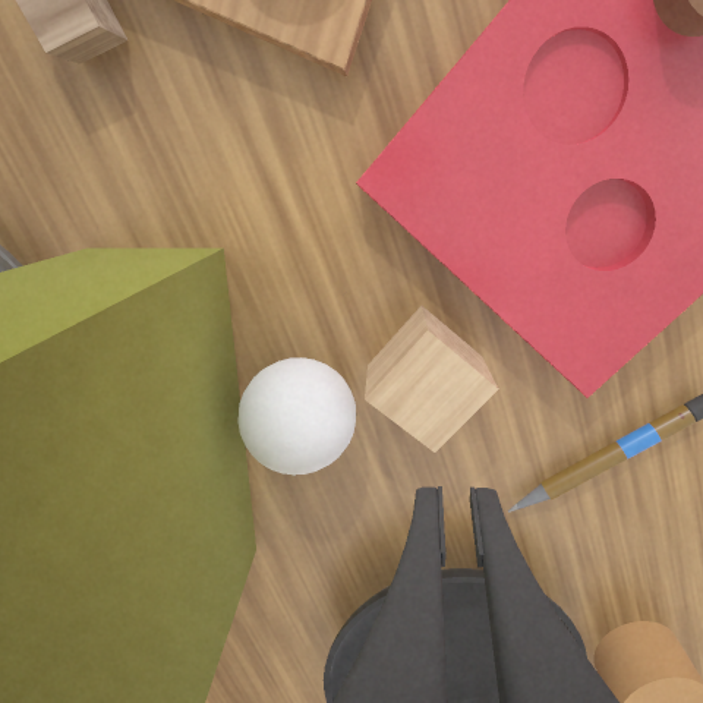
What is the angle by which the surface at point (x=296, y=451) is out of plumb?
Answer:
79 degrees
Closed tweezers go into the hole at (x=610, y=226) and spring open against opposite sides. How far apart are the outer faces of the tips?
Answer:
4 centimeters
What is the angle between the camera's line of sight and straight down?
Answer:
20 degrees
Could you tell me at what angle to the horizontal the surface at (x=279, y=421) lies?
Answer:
23 degrees
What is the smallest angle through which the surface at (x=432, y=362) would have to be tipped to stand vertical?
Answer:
90 degrees
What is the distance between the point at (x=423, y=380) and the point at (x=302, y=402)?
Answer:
5 centimeters
